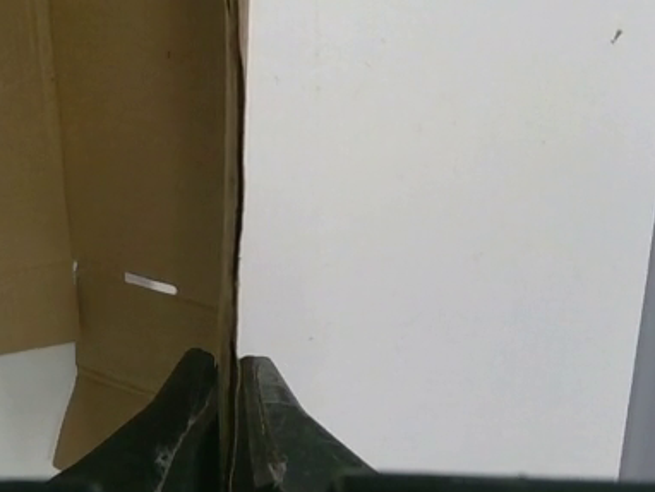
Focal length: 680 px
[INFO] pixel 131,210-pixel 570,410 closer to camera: pixel 131,210
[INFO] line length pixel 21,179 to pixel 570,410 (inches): 17.8
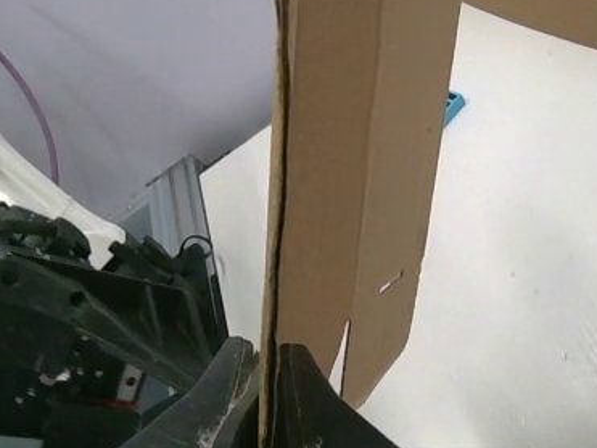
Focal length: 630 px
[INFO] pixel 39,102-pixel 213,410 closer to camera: pixel 213,410
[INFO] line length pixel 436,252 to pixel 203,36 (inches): 17.3
